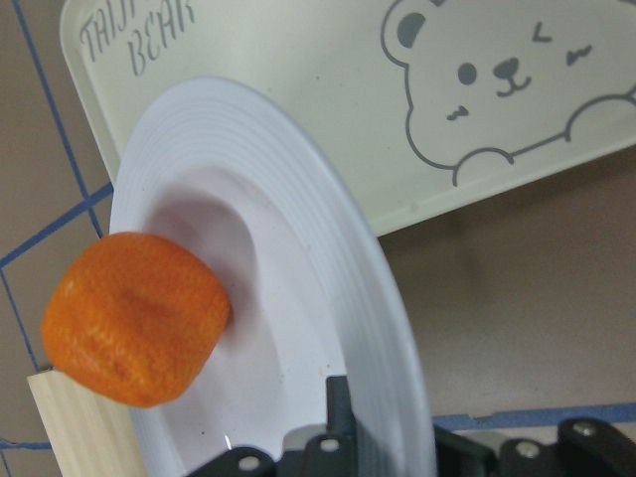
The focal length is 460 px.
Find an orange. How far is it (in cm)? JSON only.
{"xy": [137, 312], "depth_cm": 19.5}
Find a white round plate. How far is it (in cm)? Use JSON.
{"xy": [222, 176], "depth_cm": 17.0}
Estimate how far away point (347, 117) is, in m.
0.265
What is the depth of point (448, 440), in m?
0.114
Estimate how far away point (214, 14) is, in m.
0.302
